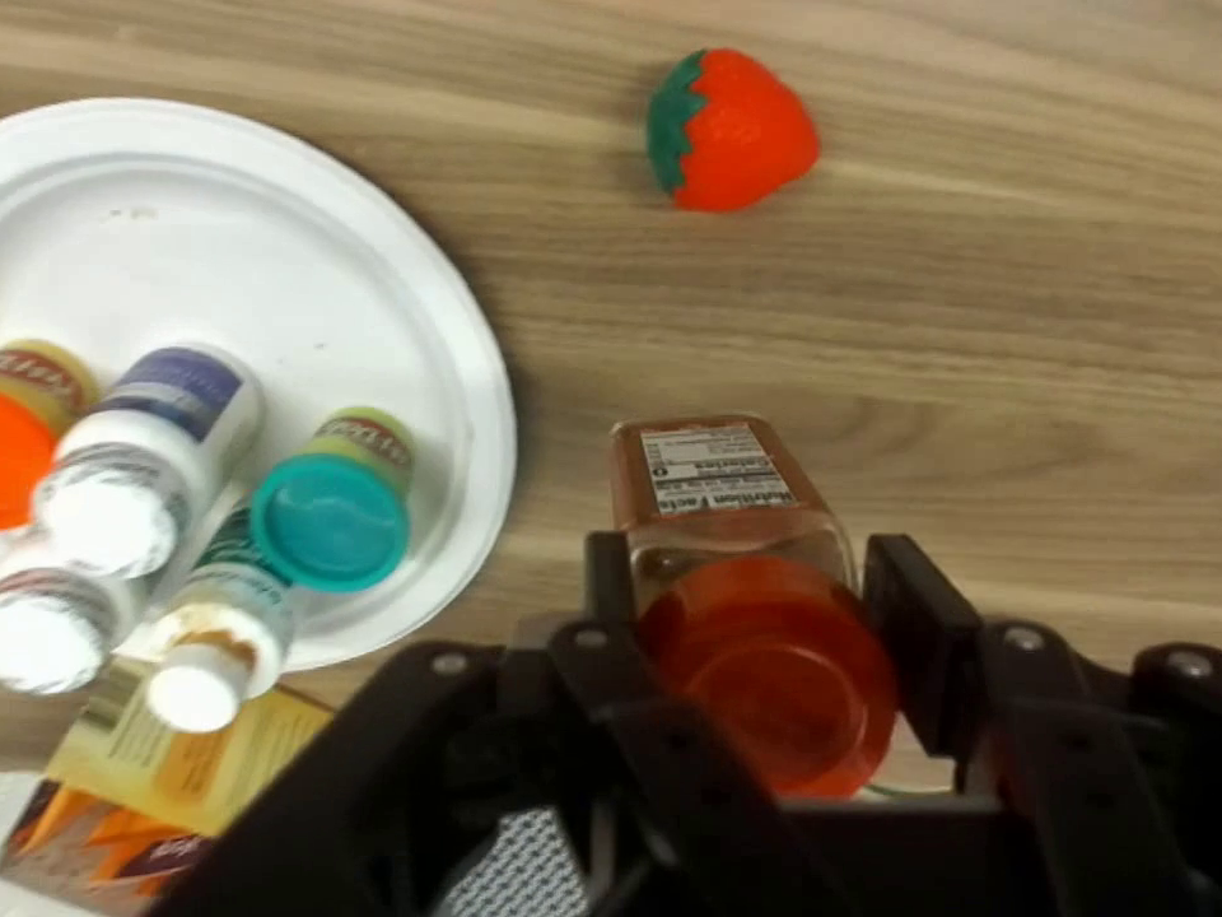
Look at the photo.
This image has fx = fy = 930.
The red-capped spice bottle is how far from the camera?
15cm
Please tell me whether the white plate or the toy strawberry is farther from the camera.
the white plate
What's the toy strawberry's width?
4cm
